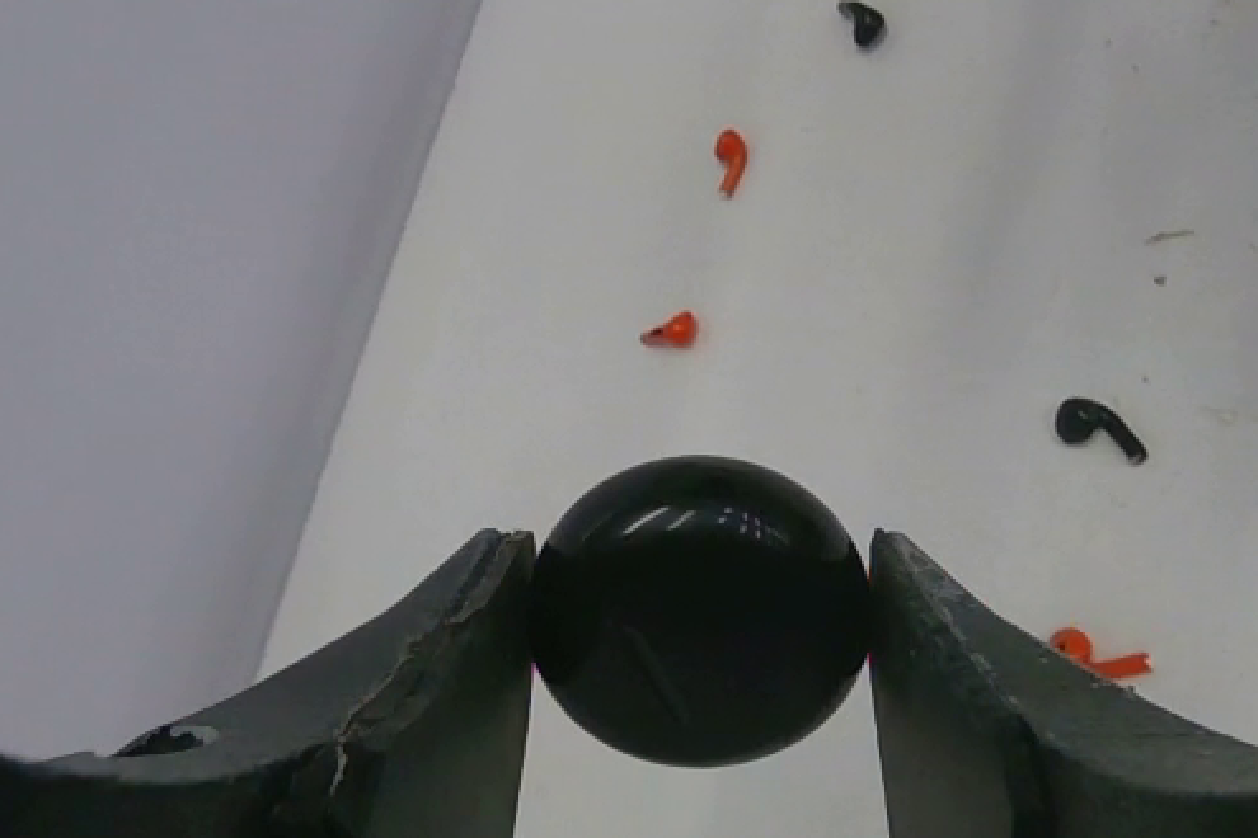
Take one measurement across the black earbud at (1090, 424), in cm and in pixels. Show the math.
Physical size ≈ 2.8 cm
Endpoints: (1056, 414), (1138, 439)
Size in the image = √((1138 − 1056)² + (439 − 414)²) = 86 px
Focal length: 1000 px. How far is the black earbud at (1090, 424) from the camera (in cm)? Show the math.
Depth = focal length × physical size ÷ size in the image = 1000 × 2.8 ÷ 86 = 32.6 cm
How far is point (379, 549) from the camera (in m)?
0.568
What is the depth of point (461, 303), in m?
0.579
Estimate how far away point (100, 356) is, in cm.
54.1
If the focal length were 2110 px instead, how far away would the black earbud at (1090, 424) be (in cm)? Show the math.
Depth = focal length × physical size ÷ size in the image = 2110 × 2.8 ÷ 86 = 68.7 cm
